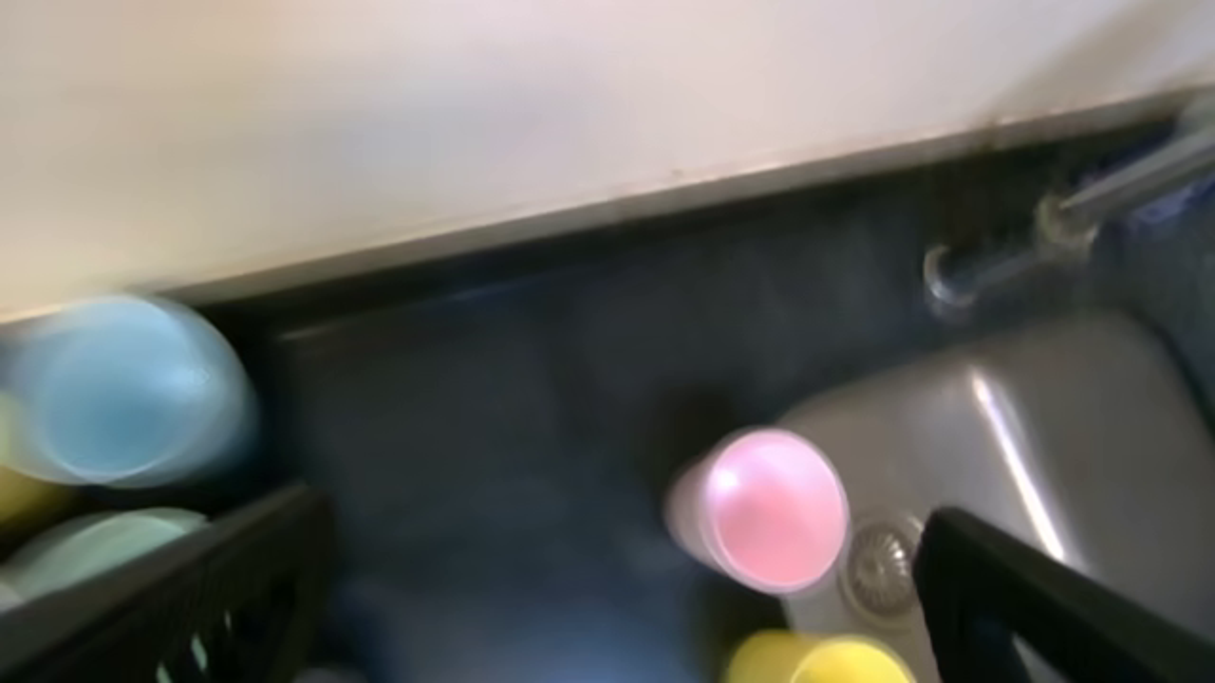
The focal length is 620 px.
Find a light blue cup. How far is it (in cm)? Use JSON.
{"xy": [128, 376], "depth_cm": 24.0}
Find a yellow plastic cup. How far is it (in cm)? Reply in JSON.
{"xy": [817, 651], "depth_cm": 29.0}
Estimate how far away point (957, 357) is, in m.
0.45
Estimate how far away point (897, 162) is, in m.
0.43
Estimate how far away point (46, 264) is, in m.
0.23
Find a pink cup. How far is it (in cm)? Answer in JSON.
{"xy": [756, 501], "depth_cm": 31.4}
